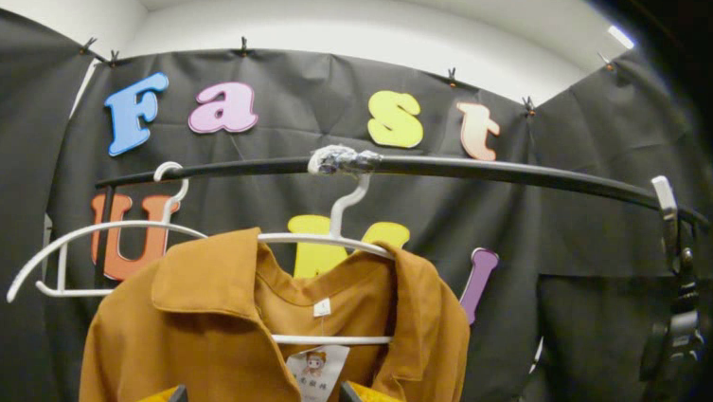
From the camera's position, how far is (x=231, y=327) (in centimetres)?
17.7

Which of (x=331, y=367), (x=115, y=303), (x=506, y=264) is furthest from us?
(x=506, y=264)

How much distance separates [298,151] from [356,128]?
19.3 centimetres

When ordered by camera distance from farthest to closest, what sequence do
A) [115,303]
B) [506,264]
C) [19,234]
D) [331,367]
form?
[506,264] > [19,234] > [331,367] > [115,303]

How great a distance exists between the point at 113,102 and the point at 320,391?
116.8 centimetres

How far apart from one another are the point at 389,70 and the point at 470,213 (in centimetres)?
58.9

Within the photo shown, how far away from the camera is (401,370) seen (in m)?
0.214

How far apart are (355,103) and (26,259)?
3.771 ft

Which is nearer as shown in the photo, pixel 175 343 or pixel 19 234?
pixel 175 343

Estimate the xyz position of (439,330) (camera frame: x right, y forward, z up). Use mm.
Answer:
(87, 258, -131)

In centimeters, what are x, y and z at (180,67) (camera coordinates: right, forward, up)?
(-57.3, 87.8, 59.3)

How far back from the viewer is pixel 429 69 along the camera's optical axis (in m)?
1.048

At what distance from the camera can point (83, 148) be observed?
0.704 metres

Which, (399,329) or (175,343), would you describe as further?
(399,329)

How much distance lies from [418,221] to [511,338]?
0.598 metres

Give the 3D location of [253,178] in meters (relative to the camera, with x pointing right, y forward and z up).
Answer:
(-0.279, 0.803, 0.075)

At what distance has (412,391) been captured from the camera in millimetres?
234

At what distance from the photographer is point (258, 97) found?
88.7cm

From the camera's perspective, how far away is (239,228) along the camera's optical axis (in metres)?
0.756

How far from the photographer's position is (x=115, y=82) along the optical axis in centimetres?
82.3

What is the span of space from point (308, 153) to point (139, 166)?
52.0 cm

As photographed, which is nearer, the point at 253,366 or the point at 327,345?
the point at 253,366

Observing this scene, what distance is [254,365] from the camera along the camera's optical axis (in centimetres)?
17.2
